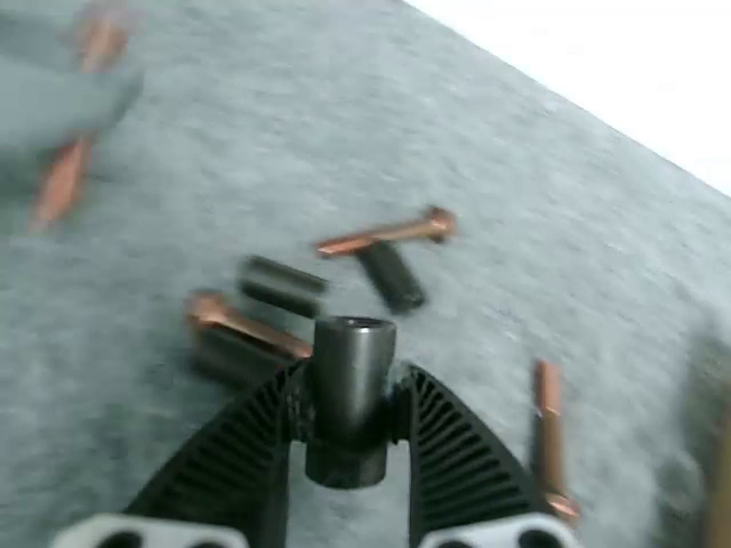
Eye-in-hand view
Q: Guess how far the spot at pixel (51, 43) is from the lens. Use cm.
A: 27.4 cm
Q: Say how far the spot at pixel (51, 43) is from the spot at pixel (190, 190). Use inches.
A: 4.9 in
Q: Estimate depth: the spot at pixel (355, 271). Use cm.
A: 24.0 cm
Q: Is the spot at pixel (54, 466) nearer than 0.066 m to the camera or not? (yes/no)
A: no
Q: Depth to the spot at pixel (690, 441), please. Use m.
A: 0.237 m
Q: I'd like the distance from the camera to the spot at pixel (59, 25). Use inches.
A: 11.2 in
